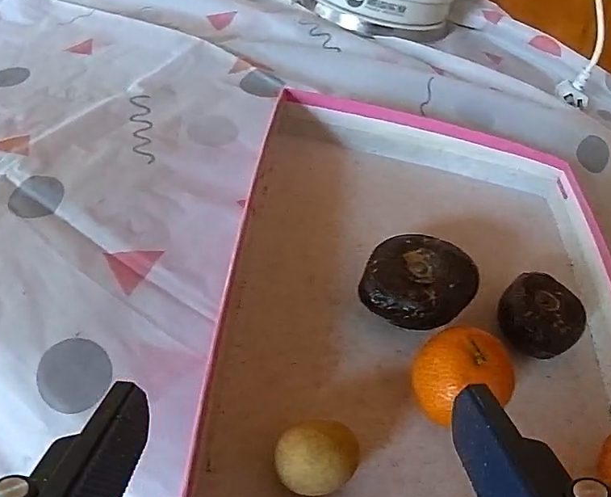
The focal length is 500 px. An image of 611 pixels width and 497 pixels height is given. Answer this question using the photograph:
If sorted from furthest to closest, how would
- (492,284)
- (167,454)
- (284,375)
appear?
(492,284) > (284,375) > (167,454)

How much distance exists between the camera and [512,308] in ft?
0.668

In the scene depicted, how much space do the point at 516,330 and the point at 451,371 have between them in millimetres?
58

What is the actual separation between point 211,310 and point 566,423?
16.3 centimetres

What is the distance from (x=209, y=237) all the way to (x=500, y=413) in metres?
0.159

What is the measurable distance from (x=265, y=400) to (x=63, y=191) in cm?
14.4

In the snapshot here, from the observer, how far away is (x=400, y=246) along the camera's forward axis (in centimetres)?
20.7

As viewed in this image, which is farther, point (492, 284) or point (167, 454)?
point (492, 284)

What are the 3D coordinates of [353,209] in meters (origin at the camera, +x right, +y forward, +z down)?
(0.025, 0.252, -0.020)

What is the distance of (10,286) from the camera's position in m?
0.184

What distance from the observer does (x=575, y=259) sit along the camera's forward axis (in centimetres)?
25.6

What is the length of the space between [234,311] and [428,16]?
0.360 m

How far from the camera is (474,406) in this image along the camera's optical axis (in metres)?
0.102

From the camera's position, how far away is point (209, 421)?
0.162 m

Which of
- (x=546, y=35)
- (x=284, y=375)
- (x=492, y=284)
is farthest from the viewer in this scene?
(x=546, y=35)

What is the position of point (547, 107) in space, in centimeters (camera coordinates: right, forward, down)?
(19.2, 34.9, -11.2)

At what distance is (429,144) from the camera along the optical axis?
11.12 inches

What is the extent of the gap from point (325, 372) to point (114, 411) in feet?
0.347

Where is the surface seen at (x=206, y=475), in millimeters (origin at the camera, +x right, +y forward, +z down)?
(-33, 151, 75)

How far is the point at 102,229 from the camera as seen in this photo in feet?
0.703

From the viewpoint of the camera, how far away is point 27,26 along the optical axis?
13.59 inches

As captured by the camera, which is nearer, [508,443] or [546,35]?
[508,443]

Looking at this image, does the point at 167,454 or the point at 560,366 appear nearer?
the point at 167,454
